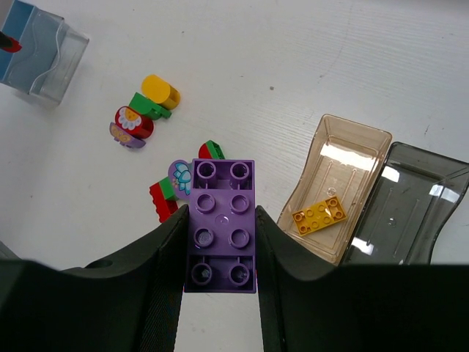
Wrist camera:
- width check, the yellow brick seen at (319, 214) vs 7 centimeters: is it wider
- no
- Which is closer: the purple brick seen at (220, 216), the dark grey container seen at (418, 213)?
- Looks like the purple brick.
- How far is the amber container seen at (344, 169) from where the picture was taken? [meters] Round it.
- Its depth is about 0.39 meters.
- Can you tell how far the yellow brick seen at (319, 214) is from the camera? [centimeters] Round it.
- Close to 37 centimeters.
